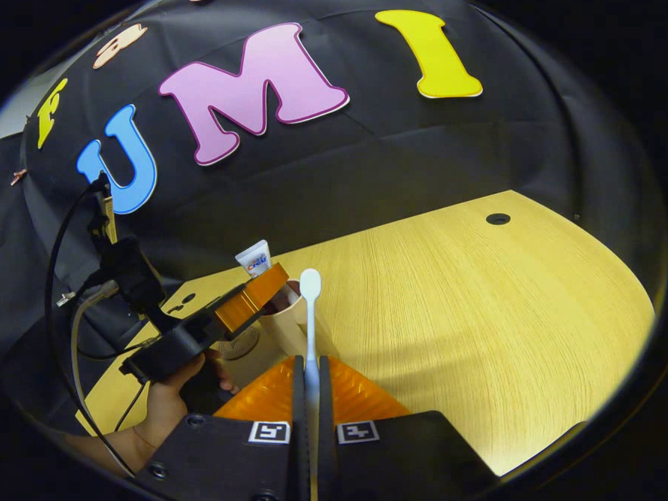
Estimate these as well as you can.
Between the cup at <278, 330> and the point at <394, 325>, the distance is 5.6 inches.
Measured from the camera, the cup at <278, 330> is 9.9 inches away.
A straight line from the point at <362, 122> to the point at <421, 346> would be 17.5 inches long.
In camera coordinates, the point at <388, 327> has a depth of 11.3 inches.
